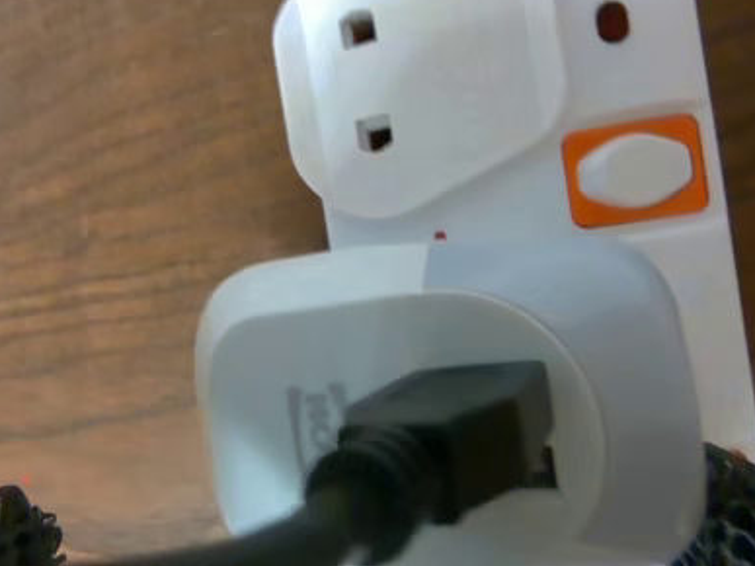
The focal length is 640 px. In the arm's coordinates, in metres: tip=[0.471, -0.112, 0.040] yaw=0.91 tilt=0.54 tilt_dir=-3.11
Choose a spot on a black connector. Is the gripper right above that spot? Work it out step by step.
Black connector: pixel (443, 436)
Spot straight below the gripper: (410, 442)
Error right in the image: about 0.025 m
Error up in the image: about 0.025 m
Image right, in the arm's axes = (cos(yaw), sin(yaw)) = (cos(0.91), sin(0.91)) = (0.614, 0.790)
Image up, in the arm's axes = (-sin(yaw), cos(yaw)) = (-0.790, 0.614)
Move = error right * image right + error up * image up = 0.025 * (0.614, 0.790) + 0.025 * (-0.790, 0.614) = (-0.004, 0.035) m
Target = tip + move = (0.471, -0.112) + (-0.004, 0.035) = (0.467, -0.077) m
Length of the move = sqrt((-0.004)^2 + 0.035^2) = 0.035 m
Lined up (within 0.02 m)? 0.035 >= 0.02, so no
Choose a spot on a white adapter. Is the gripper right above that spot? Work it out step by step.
White adapter: pixel (334, 321)
Spot straight below the gripper: (410, 442)
Error right in the image: about 0.005 m, ignoring height (the point only appears left of the landing spot because of the viewpoint)
Error up in the image: about 0.031 m
Image right, in the arm's axes = (cos(yaw), sin(yaw)) = (cos(0.91), sin(0.91)) = (0.614, 0.790)
Image up, in the arm's axes = (-sin(yaw), cos(yaw)) = (-0.790, 0.614)
Move = error right * image right + error up * image up = 0.005 * (0.614, 0.790) + 0.031 * (-0.790, 0.614) = (-0.021, 0.023) m
Target = tip + move = (0.471, -0.112) + (-0.021, 0.023) = (0.450, -0.089) m
Length of the move = sqrt((-0.021)^2 + 0.023^2) = 0.031 m
Lined up (within 0.02 m)? 0.031 >= 0.02, so no
